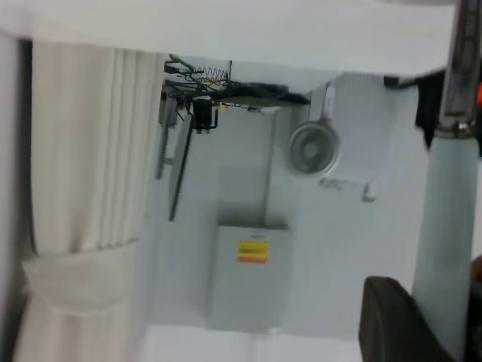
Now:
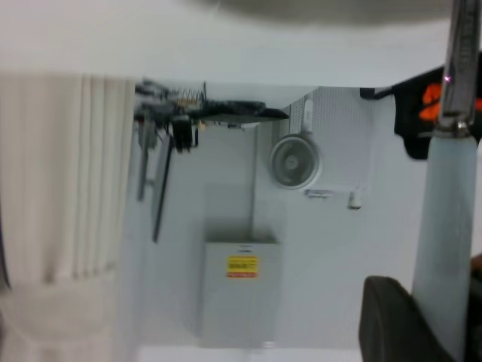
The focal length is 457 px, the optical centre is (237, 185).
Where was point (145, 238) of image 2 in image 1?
[162, 217]
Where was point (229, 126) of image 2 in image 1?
[249, 109]
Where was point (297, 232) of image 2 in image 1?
[310, 220]
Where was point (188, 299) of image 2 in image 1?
[198, 279]
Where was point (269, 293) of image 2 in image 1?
[279, 279]
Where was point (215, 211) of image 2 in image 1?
[229, 194]
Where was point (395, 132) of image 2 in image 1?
[416, 124]
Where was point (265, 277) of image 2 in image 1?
[275, 263]
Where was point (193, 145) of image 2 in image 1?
[213, 127]
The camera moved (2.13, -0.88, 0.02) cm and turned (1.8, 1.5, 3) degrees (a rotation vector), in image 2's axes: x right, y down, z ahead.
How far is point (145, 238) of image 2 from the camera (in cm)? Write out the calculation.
In image 1: (162, 217)
Lens distortion: small
Without the rotation = (162, 217) rotated by (-1.8, -1.5, -3) degrees = (152, 236)
Shift in x = 152 - 145 = 7 px, too small to triangulate
Depth ≈ 303.8 cm
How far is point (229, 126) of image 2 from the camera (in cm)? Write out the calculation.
In image 1: (249, 109)
Lens distortion: small
Without the rotation = (249, 109) rotated by (-1.8, -1.5, -3) degrees = (233, 123)
Shift in x = 233 - 229 = 4 px, too small to triangulate
Depth ≈ 240.2 cm
